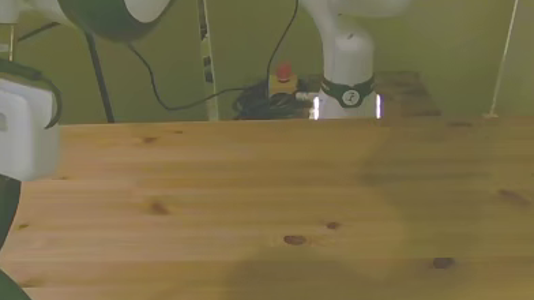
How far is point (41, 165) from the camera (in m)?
0.444
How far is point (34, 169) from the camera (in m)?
0.438
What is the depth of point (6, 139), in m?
0.438
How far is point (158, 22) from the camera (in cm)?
47.5
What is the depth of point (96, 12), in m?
0.434
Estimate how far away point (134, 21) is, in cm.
44.8
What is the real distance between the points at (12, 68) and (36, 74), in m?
0.023
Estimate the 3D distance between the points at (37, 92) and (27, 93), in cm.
0.8
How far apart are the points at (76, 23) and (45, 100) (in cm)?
7.8
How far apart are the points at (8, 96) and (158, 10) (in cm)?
14.3
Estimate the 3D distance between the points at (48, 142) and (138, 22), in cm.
12.7
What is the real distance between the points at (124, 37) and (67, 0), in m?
0.054
